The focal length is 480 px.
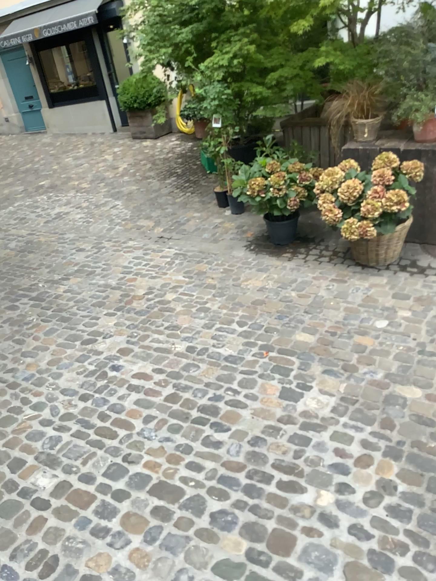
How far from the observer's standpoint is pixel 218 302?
10.8ft

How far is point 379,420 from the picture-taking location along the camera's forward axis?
212cm

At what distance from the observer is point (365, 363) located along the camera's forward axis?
2494 millimetres

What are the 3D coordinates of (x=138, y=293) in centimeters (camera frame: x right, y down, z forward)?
(-59, 6, 359)

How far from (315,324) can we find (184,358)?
811 millimetres

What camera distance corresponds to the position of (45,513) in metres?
1.90

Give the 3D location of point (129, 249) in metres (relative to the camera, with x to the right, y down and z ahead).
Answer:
(-0.81, -0.32, 4.44)

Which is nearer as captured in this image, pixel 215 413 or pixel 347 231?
pixel 215 413

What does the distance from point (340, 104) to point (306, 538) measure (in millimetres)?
3209

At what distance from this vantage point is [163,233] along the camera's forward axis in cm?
473

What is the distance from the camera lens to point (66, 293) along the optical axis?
12.4 feet

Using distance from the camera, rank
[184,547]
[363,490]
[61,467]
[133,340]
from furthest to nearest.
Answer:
[133,340] → [61,467] → [363,490] → [184,547]

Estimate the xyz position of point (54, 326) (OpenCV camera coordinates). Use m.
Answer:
(-1.11, 0.29, 3.30)

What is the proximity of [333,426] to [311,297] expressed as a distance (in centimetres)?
121

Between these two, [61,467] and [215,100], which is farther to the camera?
[215,100]

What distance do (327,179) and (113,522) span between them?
8.42 ft

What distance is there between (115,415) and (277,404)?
2.60 ft

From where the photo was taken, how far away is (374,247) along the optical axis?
3.39m

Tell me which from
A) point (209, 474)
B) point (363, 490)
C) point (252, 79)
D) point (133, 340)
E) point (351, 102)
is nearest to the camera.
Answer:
point (363, 490)

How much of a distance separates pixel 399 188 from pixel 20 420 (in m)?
2.83

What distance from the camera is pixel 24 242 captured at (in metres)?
4.98

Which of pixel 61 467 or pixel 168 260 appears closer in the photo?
pixel 61 467

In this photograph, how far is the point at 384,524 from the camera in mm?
1664
